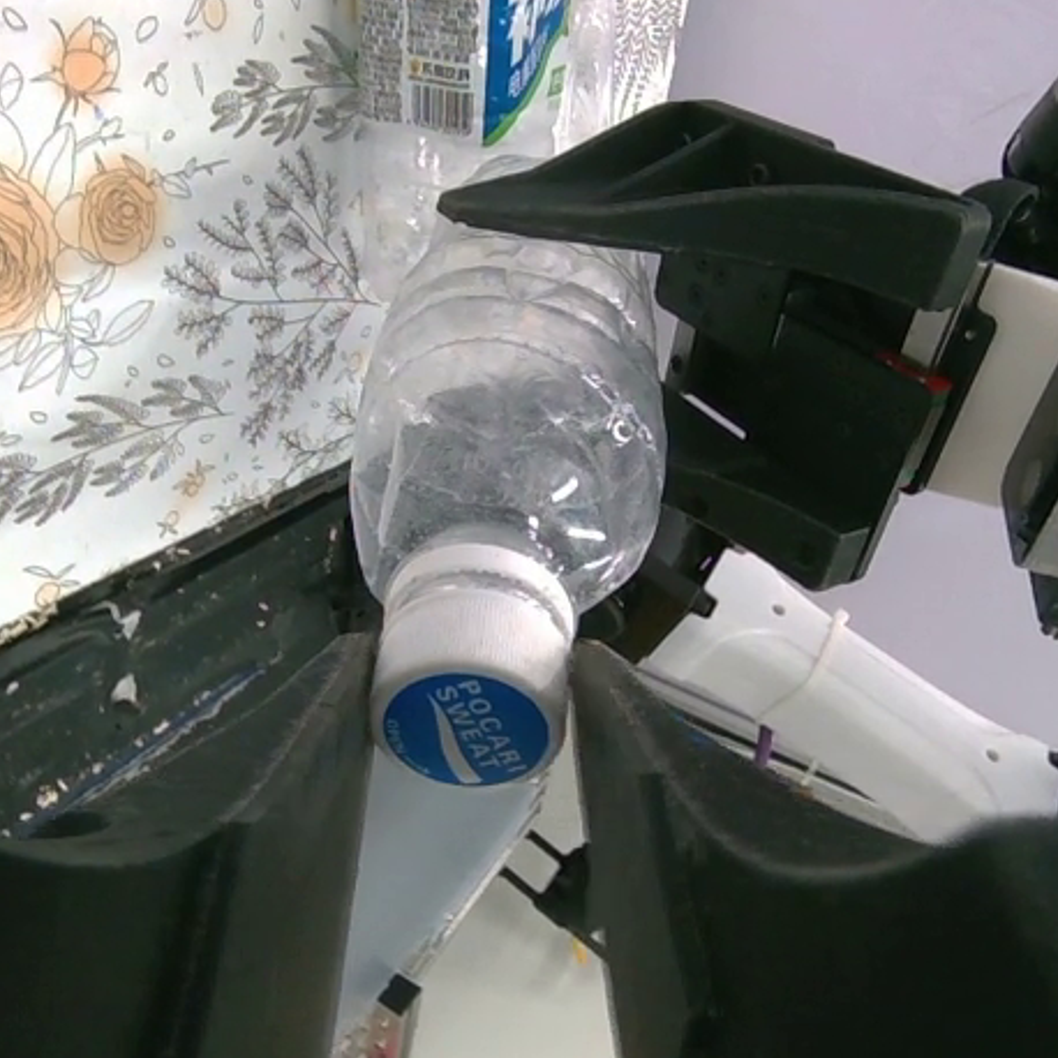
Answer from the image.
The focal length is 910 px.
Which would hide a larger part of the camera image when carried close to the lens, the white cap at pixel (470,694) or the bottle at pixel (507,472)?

the bottle

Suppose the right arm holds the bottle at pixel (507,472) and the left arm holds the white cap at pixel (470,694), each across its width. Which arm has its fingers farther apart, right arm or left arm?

right arm

